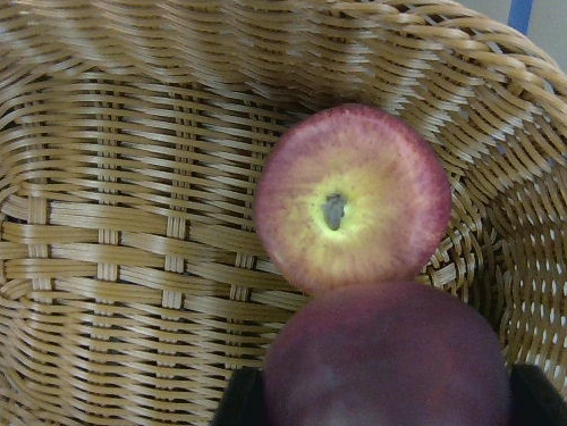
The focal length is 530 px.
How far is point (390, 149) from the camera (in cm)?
17.1
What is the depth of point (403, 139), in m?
0.17
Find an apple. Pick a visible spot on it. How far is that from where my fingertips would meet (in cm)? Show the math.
Where the fingertips would meet: at (383, 389), depth ~ 16.0 cm
Apple: at (354, 192), depth ~ 17.4 cm
Ahead = object depth - fingertip depth = 17.4 - 16.0 = 1.4 cm
Right of the fingertips ~ -0.9 cm
Down from the fingertips ~ -6.0 cm
Straight-line distance = sqrt(ahead**2 + right**2 + down**2) = sqrt(1.4**2 + (-0.9)**2 + (-6.0)**2) = 6.2 cm
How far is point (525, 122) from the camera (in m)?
0.20
